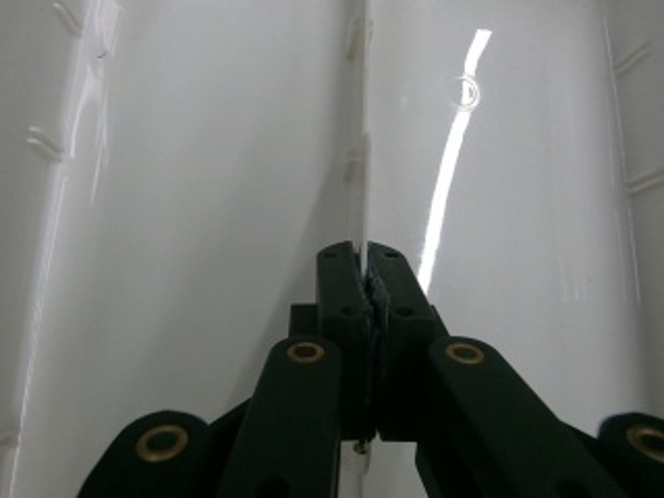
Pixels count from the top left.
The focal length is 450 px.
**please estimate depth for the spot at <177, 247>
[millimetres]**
172 mm.

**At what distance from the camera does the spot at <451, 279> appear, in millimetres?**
184 mm.

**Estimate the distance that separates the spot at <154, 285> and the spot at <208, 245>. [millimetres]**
25 mm.

